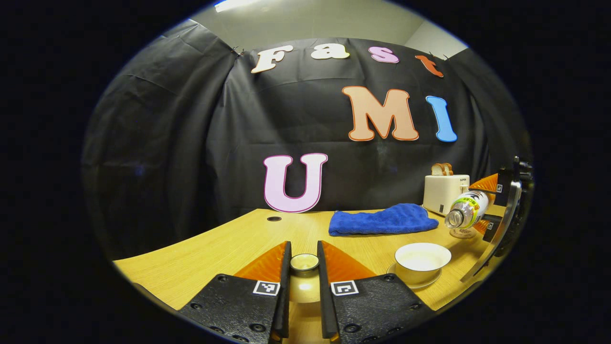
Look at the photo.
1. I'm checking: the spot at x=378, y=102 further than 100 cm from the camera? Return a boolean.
false
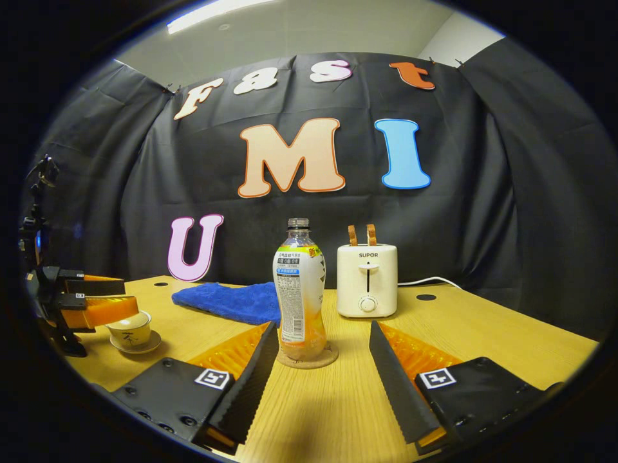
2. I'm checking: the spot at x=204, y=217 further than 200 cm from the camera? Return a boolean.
false
